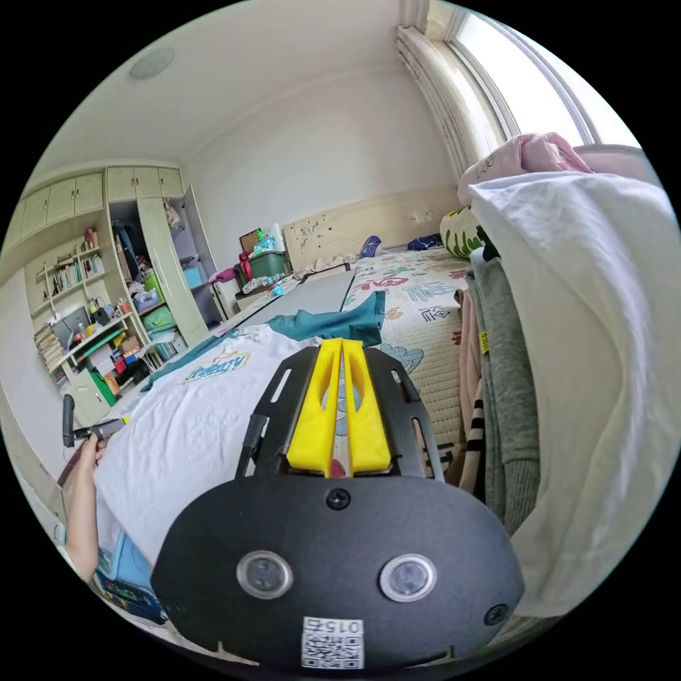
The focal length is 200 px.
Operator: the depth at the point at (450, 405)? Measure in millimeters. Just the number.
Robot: 234
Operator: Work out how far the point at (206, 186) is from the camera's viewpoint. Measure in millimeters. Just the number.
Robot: 2239
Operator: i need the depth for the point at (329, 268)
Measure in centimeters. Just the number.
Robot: 207.5
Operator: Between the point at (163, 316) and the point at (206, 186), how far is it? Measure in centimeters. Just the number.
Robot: 219.2
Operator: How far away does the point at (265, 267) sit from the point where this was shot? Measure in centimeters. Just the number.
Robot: 240.2
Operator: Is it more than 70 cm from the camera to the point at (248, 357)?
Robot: No
